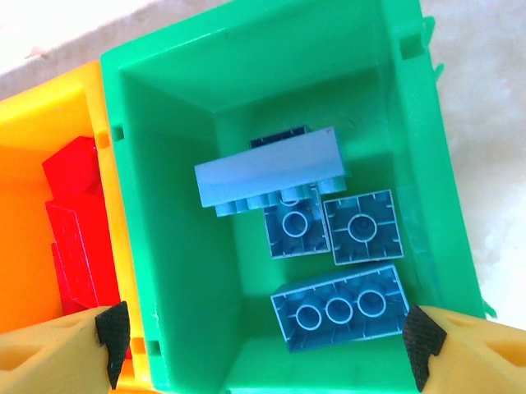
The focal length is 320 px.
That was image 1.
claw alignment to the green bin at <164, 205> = Left by 43 mm, up by 9 mm.
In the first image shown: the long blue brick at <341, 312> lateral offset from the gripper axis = Right by 38 mm.
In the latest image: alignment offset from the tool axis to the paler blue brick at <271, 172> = Right by 3 mm, up by 26 mm.
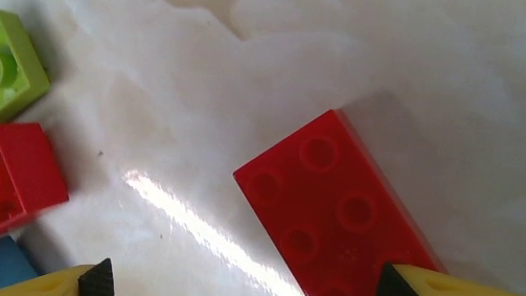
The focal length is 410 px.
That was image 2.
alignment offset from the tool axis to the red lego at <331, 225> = Right by 22 mm, up by 6 mm.
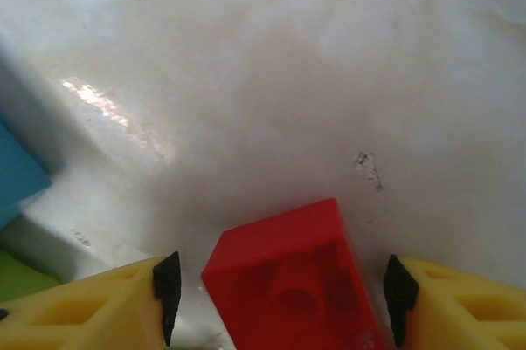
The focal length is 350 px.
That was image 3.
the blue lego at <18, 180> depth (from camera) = 84 mm.
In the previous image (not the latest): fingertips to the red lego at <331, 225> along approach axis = 13 mm.
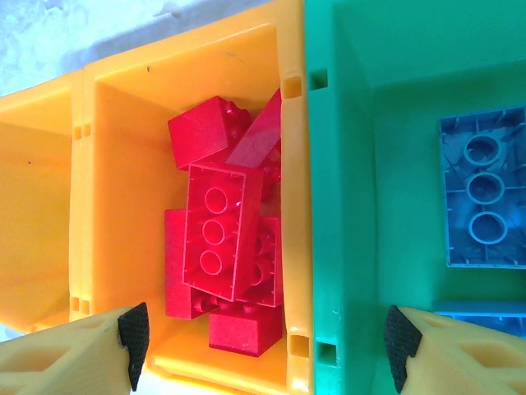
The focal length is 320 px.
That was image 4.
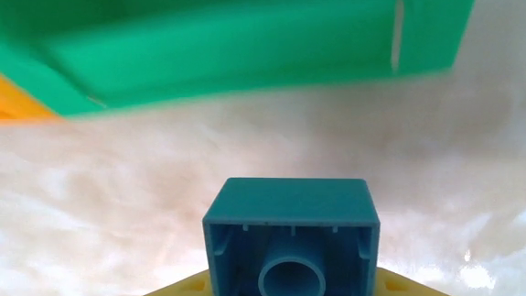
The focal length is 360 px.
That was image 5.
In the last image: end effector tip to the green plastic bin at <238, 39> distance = 65 mm.
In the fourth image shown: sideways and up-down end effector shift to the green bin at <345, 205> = Right by 27 mm, up by 24 mm.
